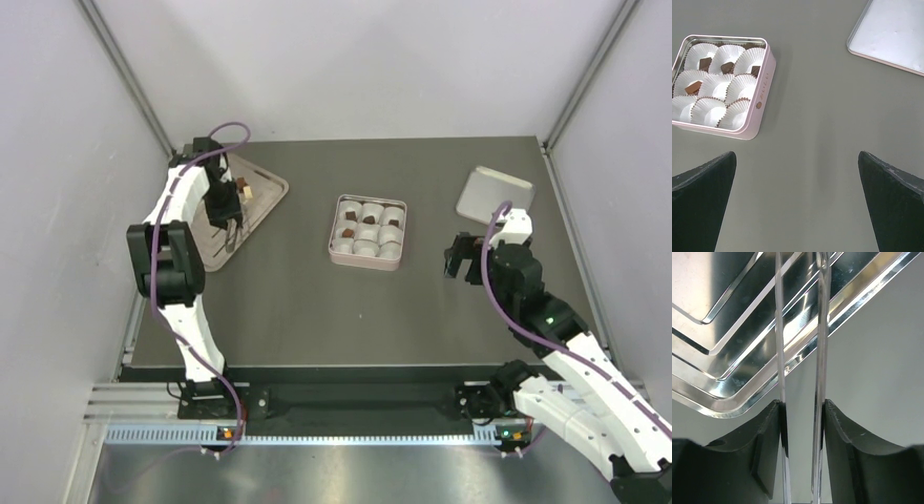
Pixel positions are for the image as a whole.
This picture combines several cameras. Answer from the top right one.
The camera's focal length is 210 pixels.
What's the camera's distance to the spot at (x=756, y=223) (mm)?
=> 328
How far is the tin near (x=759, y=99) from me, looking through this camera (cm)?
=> 36.6
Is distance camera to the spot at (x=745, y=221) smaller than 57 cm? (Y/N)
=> Y
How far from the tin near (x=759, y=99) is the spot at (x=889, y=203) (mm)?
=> 303
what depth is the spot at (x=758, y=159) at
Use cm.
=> 36.1
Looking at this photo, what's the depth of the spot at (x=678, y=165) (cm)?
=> 38.6
